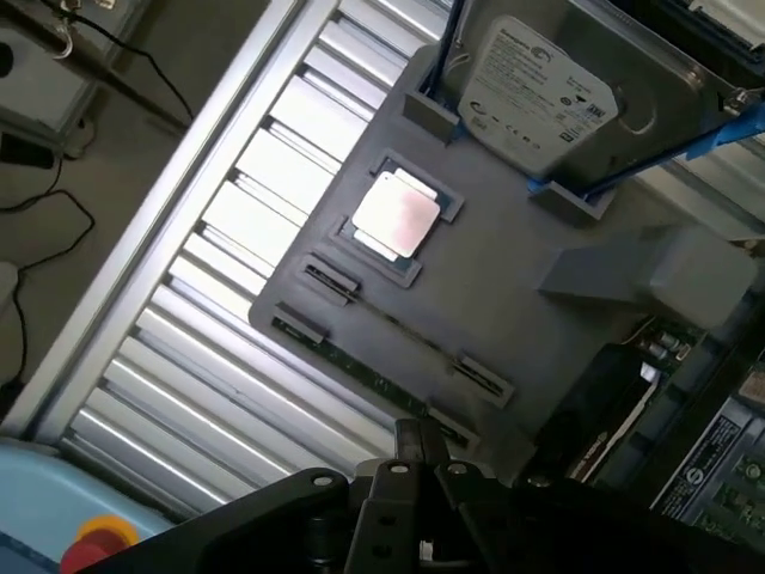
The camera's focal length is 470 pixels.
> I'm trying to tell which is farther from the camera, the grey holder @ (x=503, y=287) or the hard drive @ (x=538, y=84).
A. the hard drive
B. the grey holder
B
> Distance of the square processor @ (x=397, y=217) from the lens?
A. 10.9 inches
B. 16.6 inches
A
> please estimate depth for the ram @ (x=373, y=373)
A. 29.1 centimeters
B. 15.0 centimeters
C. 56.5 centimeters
A
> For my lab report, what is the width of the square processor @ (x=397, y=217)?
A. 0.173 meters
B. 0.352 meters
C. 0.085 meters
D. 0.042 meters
D
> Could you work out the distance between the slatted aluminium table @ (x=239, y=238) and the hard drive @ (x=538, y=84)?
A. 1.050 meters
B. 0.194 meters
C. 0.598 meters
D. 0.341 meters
B
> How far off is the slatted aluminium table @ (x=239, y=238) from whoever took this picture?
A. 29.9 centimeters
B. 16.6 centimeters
A
